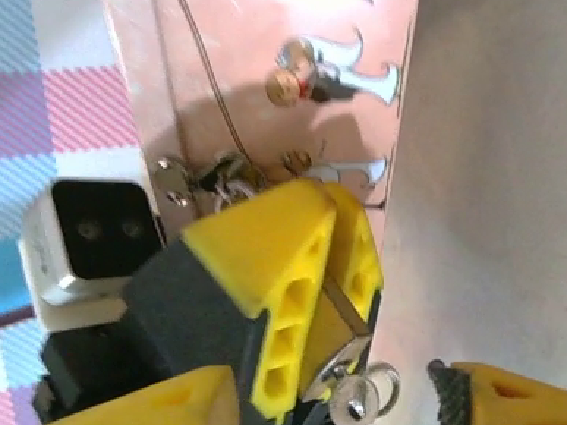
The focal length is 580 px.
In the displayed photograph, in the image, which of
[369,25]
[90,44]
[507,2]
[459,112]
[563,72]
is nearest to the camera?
[369,25]

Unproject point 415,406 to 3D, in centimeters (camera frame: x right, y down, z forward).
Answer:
(8.3, 12.1, 36.0)

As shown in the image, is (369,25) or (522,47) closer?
(369,25)

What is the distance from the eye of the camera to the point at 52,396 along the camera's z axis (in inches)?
6.89

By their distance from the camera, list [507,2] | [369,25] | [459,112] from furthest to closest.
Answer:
[459,112]
[507,2]
[369,25]

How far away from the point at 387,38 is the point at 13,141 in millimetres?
560

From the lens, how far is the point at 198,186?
0.200 meters

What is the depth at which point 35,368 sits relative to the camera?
2.203 ft

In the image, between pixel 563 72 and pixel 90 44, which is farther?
pixel 90 44

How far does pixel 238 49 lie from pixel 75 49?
50.8cm

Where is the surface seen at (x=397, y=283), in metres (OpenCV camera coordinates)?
(0.072, 0.044, 0.359)

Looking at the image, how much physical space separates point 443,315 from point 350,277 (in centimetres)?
14.7

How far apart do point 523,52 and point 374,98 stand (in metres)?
0.070

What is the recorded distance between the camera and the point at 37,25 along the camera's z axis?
60.2 centimetres

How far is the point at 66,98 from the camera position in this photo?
0.624 metres

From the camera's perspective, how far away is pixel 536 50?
19.1cm

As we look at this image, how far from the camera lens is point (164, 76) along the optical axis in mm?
174

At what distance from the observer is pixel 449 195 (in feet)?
0.897

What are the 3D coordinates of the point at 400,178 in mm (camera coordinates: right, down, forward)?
(68, -20, 330)

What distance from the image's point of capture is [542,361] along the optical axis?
21.6cm

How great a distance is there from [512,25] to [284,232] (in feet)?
0.401

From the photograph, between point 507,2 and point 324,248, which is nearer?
point 324,248

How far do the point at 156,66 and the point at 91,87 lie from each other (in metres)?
0.492
